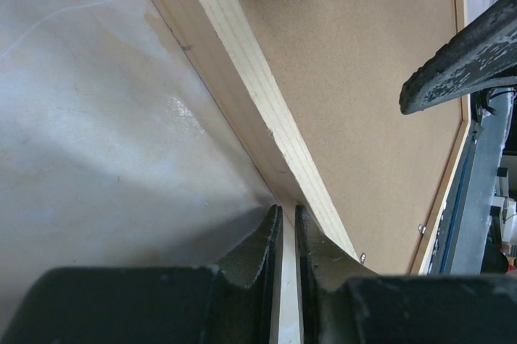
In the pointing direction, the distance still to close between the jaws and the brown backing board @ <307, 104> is 0.046 m.
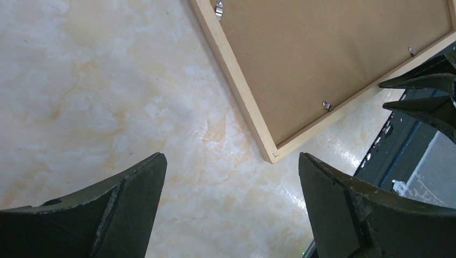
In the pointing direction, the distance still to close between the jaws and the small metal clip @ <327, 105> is 0.162 m.
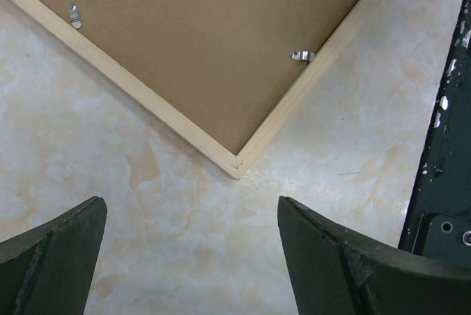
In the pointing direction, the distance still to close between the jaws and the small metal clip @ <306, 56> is 0.159 m.
